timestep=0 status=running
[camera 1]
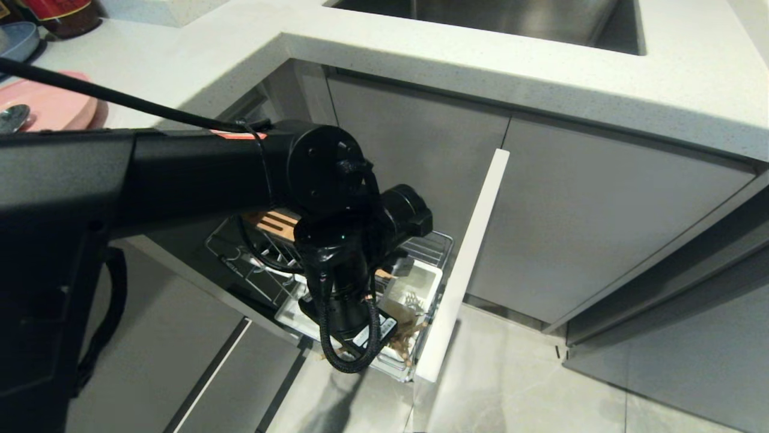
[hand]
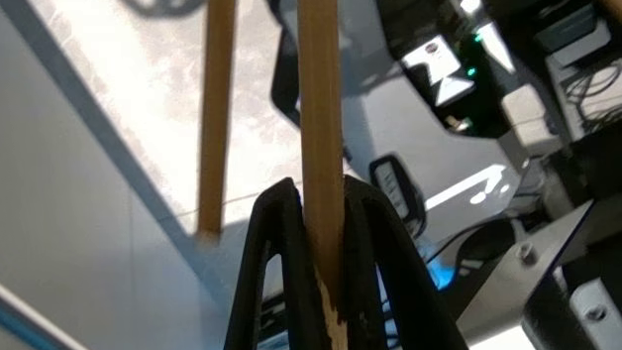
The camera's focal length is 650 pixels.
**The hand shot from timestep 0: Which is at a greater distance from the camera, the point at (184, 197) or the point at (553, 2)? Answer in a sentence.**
My answer is the point at (184, 197).

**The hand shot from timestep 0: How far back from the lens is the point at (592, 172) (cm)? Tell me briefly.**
Somewhere near 42.8 cm.

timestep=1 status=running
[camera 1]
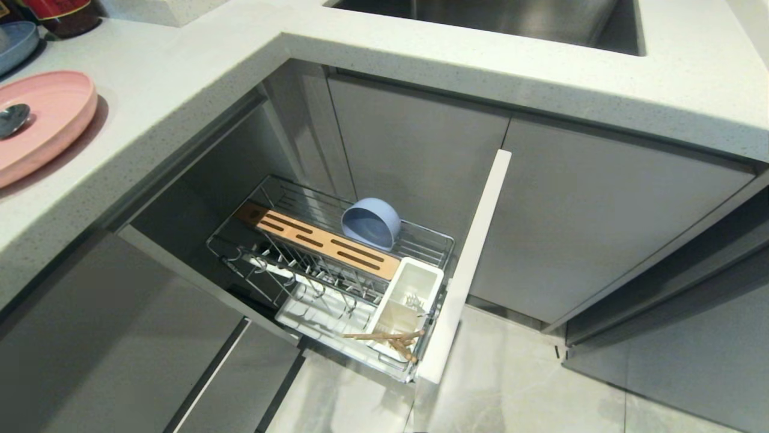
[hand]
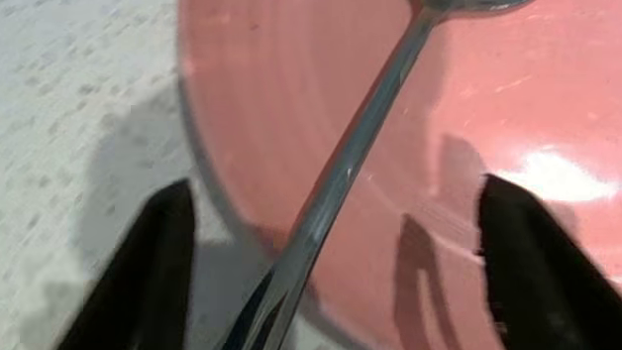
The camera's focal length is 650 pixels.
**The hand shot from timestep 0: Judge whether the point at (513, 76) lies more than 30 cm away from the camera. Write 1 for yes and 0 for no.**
1

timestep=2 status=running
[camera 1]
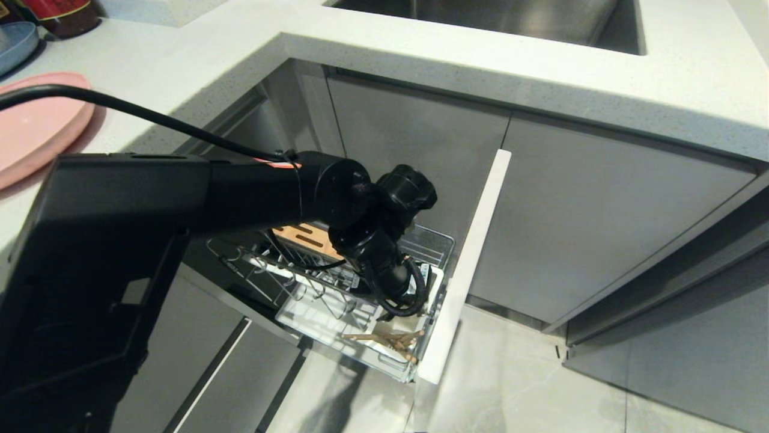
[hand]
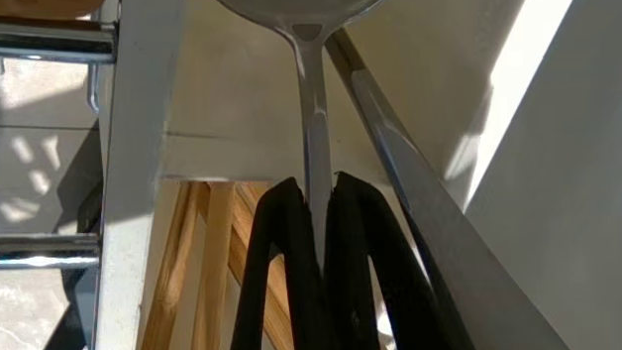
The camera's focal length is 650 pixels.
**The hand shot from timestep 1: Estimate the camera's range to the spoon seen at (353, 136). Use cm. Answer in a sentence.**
I'd say 16.5 cm.

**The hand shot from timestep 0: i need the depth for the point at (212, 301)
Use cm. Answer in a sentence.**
That's 138.0 cm.

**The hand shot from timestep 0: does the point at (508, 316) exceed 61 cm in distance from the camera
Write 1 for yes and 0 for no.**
0

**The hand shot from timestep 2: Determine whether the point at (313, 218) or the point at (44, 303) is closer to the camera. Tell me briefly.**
the point at (313, 218)

